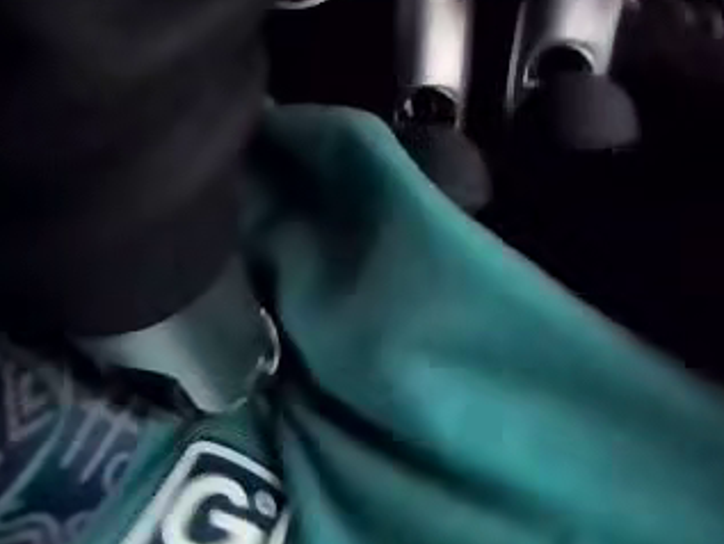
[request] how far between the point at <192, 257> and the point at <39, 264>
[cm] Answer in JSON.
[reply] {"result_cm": 1.9}
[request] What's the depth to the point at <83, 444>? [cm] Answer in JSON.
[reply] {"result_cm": 11.4}
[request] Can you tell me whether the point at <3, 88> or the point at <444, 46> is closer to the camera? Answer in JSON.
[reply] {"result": "point at <3, 88>"}
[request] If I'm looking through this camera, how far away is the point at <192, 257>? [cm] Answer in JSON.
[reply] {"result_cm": 9.7}
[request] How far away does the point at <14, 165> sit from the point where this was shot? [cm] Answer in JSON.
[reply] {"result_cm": 7.7}
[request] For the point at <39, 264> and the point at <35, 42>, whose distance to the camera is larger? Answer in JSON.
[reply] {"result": "point at <39, 264>"}
